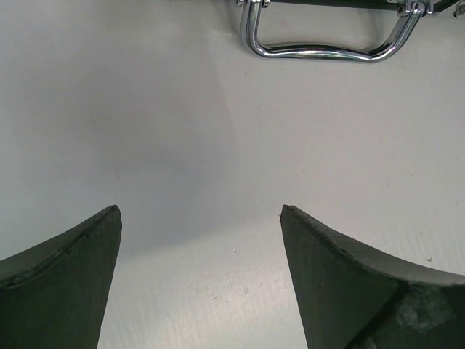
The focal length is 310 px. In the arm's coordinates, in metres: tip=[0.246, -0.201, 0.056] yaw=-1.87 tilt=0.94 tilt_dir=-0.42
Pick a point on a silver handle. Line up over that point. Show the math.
Silver handle: pixel (378, 54)
Where the gripper would land: (189, 207)
Gap right in the image ≈ 0.132 m
Gap up in the image ≈ 0.105 m
Image right, in the arm's axes = (cos(yaw), sin(yaw)) = (cos(-1.87), sin(-1.87)) = (-0.295, -0.956)
Image up, in the arm's axes = (-sin(yaw), cos(yaw)) = (0.956, -0.295)
Move = gap right × image right + gap up × image up = 0.132 × (-0.295, -0.956) + 0.105 × (0.956, -0.295) = (0.061, -0.157) m
New position = tip + move = (0.246, -0.201) + (0.061, -0.157) = (0.307, -0.358) m
Length of the move = √(0.061² + (-0.157)²) = 0.168 m
Lined up to begin with (within 0.02 m)? 0.168 ≥ 0.02, so no
